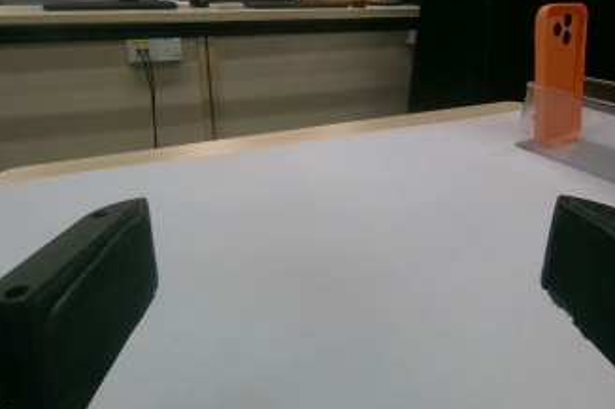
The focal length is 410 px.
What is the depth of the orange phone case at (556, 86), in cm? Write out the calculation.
Physical size ≈ 15.1 cm
Opposite edges: (553, 142), (562, 5)
Apparent size = sqrt((562 - 553)^2 + (142 - 5)^2) = 137 px
Distance from the camera = focal length * physical size / apparent size = 410 * 15.1 / 137 = 45.2 cm
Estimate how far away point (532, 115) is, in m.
0.457
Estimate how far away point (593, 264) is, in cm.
7.9
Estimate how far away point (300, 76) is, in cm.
165.2
